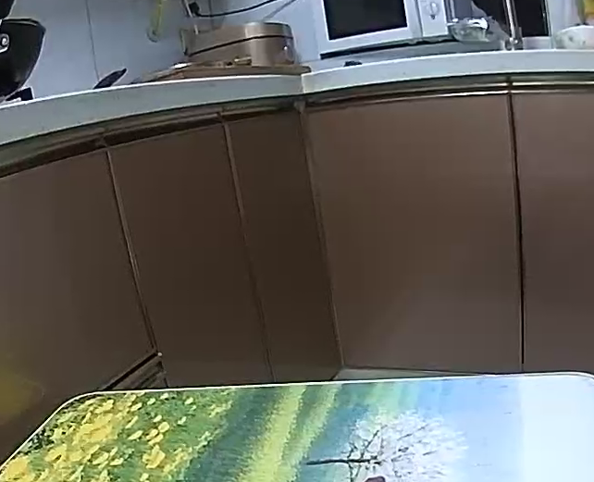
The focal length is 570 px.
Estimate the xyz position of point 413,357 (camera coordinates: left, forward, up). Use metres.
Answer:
(-0.272, 1.294, -0.270)

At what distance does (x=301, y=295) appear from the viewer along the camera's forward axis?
1217mm

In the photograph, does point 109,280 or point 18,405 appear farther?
point 109,280

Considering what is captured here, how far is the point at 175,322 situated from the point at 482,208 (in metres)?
0.660

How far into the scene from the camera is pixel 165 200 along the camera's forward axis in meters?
0.845

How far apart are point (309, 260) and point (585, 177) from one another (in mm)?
610

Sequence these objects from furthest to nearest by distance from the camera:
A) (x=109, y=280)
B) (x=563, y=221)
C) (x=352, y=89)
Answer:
(x=352, y=89) → (x=563, y=221) → (x=109, y=280)

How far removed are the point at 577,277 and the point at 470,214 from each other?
25.9cm

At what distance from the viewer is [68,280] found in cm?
67.0

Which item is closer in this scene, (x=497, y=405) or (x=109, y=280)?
(x=497, y=405)

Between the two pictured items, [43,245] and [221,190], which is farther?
[221,190]

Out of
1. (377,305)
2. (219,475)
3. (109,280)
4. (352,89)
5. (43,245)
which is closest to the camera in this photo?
(219,475)

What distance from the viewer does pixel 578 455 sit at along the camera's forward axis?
35.5cm

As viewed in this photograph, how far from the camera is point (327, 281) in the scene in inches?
52.46

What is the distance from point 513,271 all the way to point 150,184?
750mm

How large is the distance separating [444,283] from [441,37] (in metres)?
0.771

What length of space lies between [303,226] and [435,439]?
853 millimetres

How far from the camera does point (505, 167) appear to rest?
1.089 meters

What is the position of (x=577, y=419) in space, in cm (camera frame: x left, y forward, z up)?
(-22.5, 39.8, -13.5)

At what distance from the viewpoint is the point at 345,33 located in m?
1.698

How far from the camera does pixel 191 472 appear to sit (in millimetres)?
433

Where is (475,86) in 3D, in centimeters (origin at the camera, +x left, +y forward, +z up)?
(-34.2, 107.6, 32.3)

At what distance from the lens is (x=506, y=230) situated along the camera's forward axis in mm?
1121
